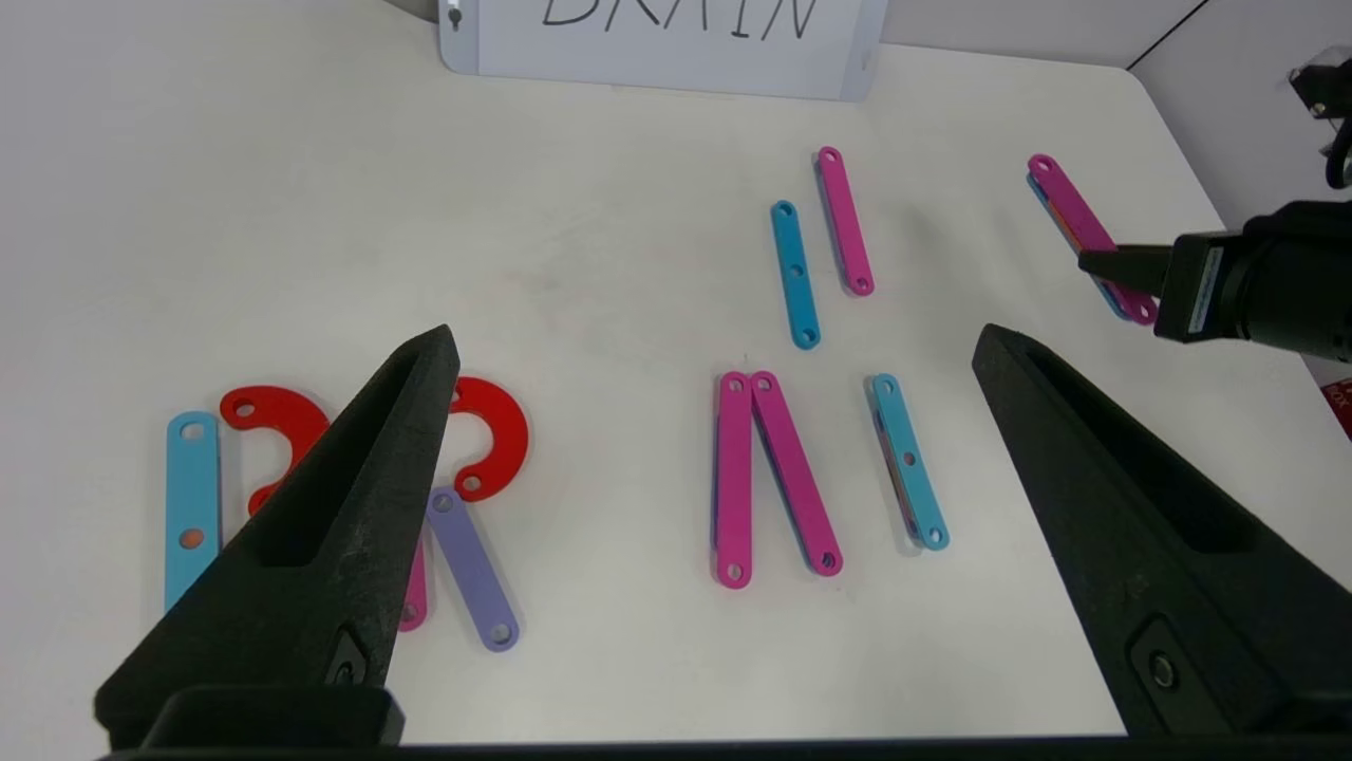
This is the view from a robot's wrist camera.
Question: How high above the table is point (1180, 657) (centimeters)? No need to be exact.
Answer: Its height is 31 centimetres.

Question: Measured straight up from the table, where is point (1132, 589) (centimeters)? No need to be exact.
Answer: It's 30 centimetres up.

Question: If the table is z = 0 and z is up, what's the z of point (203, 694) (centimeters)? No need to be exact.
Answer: It's 29 centimetres up.

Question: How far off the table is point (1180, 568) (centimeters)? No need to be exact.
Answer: Its height is 31 centimetres.

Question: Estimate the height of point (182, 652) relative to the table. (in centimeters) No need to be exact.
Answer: It's 29 centimetres up.

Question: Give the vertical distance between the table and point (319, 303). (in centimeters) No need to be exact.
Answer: It's 0 centimetres up.

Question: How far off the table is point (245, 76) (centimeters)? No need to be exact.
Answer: It's 0 centimetres up.

